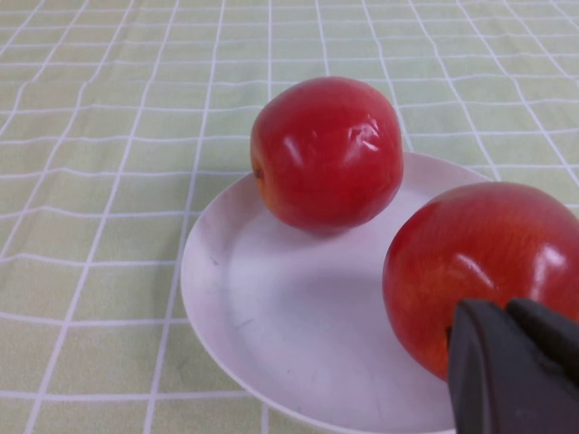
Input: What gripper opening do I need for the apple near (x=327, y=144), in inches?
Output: 2.9 in
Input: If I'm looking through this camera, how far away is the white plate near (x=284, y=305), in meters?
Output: 0.270 m
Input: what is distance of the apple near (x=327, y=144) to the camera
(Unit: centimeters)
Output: 24.5 cm
